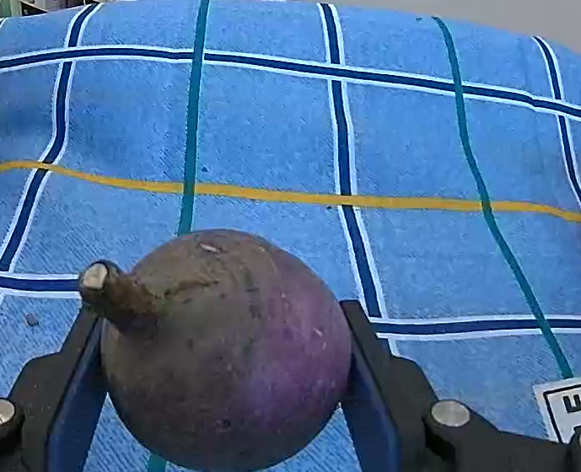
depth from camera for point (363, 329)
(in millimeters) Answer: 108 mm
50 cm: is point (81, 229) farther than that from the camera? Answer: No
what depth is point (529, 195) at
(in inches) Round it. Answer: 11 in
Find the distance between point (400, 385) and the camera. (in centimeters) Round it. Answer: 9 cm
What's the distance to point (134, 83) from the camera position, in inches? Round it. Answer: 10 in
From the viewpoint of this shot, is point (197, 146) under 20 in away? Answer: Yes
